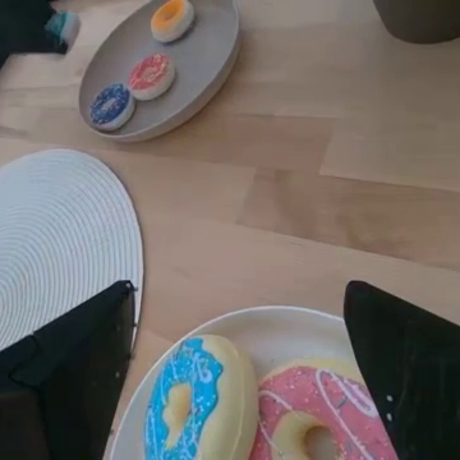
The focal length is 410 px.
Prompt: In the camera image, which way does the gripper travel when it goes straight from the larger blue-iced donut at 202,409 over to the blue donut at 111,101: left or right?
A) left B) right
Response: A) left

Prompt: If the camera swivels sideways, in which direction, left or right, does the blue donut at 111,101 get centred before it is lost?
A) left B) right
Response: A) left

Prompt: Moving straight at a fixed speed, which of the larger blue-iced donut at 202,409 or the pink-iced donut at 153,70 would take the camera more seconds to touch?
A) the pink-iced donut B) the larger blue-iced donut
Response: A) the pink-iced donut

